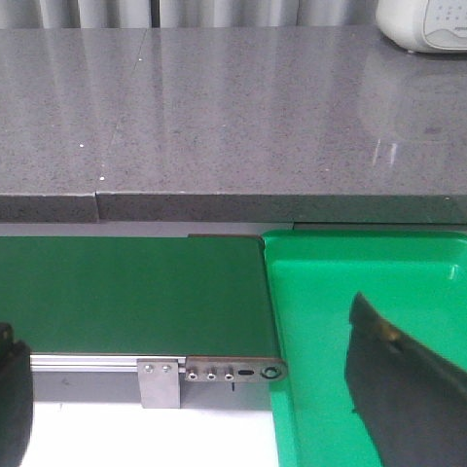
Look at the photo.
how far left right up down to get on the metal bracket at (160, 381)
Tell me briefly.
I'd say 1.7 cm left and 19.3 cm down.
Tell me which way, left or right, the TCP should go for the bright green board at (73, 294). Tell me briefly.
Left, judging by the image.
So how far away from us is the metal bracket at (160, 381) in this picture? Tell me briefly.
Depth: 39.9 cm.
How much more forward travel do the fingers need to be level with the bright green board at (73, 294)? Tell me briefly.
I'd say 28.9 cm.
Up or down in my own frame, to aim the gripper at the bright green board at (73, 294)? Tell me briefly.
It's down.
